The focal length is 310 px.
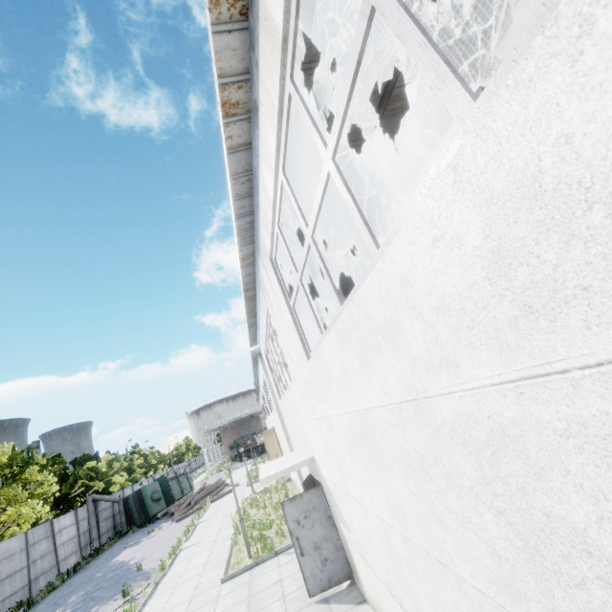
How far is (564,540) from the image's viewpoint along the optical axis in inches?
53.4

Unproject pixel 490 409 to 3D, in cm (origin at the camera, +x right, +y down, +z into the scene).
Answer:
(93, 53, 155)

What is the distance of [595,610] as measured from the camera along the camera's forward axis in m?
1.31

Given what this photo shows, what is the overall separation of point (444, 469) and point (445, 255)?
5.03 feet

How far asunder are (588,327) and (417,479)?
2096 millimetres

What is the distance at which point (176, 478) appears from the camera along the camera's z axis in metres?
35.3

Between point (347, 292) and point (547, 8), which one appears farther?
point (347, 292)

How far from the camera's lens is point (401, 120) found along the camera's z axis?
5.68 meters

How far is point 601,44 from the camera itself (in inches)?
31.4

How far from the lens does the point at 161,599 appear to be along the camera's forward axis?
1112 centimetres

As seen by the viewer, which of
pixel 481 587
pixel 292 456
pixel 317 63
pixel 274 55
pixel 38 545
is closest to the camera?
pixel 481 587

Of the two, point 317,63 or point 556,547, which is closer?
point 556,547

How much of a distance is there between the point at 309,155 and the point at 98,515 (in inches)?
1401

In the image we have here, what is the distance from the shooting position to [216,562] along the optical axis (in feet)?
40.9

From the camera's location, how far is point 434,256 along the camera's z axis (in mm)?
1610

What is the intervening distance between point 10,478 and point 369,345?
30345 mm

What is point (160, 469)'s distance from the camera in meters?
78.1

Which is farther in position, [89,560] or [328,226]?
[89,560]

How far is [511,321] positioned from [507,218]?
0.43 m

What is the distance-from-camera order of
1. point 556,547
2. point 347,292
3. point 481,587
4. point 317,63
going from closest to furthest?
point 556,547, point 481,587, point 317,63, point 347,292

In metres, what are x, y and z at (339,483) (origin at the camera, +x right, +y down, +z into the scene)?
(0.64, 3.36, 5.79)

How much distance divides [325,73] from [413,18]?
3.30 m

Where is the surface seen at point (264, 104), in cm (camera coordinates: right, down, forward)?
(-48, -231, 352)
